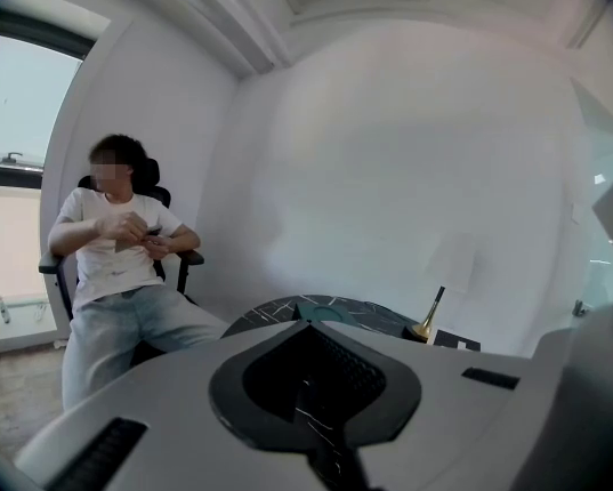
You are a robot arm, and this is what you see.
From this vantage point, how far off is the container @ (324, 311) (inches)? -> Roughly 17.6 inches
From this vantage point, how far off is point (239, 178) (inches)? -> Roughly 39.4 inches
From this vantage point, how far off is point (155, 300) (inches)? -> Roughly 18.8 inches
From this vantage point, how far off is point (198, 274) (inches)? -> Roughly 47.9 inches
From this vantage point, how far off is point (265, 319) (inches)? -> Roughly 17.7 inches
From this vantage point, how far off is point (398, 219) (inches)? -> Roughly 26.3 inches
